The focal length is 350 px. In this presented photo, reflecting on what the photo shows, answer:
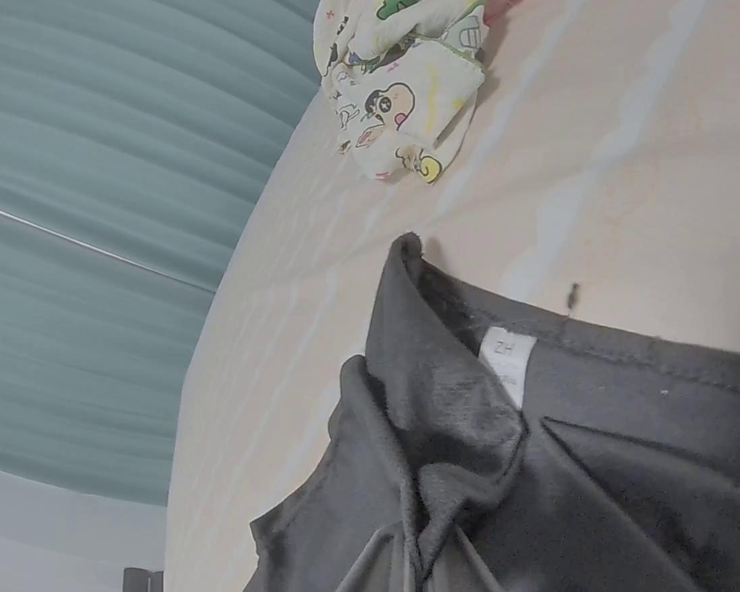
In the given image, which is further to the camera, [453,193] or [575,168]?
[453,193]

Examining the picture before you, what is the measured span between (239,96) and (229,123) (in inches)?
4.52

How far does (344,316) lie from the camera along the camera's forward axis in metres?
0.229

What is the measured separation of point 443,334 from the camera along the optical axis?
0.121 metres

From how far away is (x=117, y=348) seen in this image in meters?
1.502

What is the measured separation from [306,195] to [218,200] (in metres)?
1.153

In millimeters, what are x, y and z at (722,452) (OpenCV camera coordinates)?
(77, 32, 48)

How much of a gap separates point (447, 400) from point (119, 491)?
2.647 meters

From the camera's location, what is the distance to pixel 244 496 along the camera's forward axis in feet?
0.920

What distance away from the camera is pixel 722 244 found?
6.3 centimetres

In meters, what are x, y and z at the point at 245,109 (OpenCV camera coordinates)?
(-0.509, -0.760, 1.324)

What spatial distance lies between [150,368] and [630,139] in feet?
6.457

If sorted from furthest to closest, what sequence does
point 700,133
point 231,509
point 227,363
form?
point 227,363, point 231,509, point 700,133

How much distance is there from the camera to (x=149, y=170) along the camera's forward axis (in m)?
1.289

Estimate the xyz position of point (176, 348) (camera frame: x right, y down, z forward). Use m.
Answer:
(-0.965, 0.238, 1.611)

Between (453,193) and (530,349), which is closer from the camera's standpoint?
(530,349)

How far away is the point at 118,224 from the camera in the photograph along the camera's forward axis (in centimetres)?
132.0

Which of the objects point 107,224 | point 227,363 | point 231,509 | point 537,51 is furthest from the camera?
point 107,224

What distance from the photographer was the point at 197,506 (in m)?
0.442

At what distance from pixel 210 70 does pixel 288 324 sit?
1.394 metres

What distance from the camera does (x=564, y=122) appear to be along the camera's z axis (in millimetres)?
127

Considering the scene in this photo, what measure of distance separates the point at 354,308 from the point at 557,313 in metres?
0.138

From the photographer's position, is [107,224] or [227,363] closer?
[227,363]
